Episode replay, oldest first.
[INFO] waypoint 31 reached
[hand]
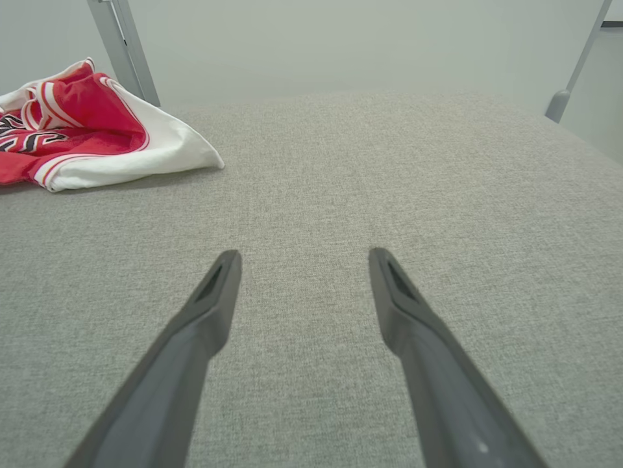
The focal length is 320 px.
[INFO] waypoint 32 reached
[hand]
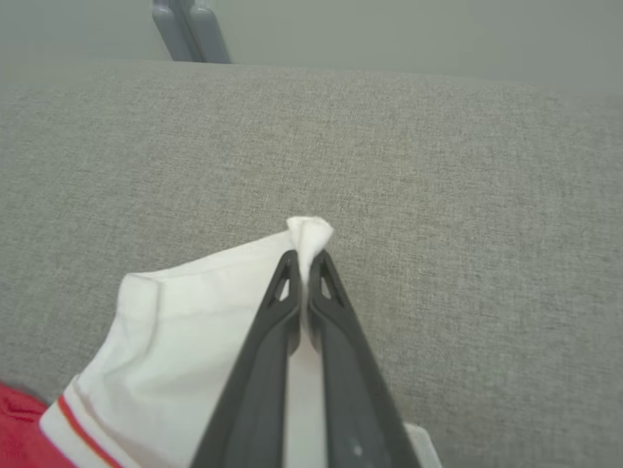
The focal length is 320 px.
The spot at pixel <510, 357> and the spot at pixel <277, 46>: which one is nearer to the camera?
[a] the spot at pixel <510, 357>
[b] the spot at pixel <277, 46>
[a] the spot at pixel <510, 357>
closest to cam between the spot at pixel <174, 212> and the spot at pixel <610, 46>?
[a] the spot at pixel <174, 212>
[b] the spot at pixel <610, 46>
[a] the spot at pixel <174, 212>
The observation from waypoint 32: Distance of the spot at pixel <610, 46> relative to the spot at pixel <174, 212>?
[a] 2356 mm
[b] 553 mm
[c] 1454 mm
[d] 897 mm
[b] 553 mm
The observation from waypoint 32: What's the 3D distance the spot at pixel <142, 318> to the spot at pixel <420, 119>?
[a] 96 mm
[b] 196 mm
[b] 196 mm
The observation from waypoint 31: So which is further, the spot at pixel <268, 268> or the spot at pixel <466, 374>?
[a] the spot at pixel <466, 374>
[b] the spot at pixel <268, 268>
[b] the spot at pixel <268, 268>
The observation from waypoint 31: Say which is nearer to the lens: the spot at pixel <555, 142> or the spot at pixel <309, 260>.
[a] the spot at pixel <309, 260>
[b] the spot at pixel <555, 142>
[a] the spot at pixel <309, 260>
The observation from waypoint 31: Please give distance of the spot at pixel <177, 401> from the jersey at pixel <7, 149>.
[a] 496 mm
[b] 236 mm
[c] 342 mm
[c] 342 mm
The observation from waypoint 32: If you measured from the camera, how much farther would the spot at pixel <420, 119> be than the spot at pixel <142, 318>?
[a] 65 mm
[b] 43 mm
[a] 65 mm
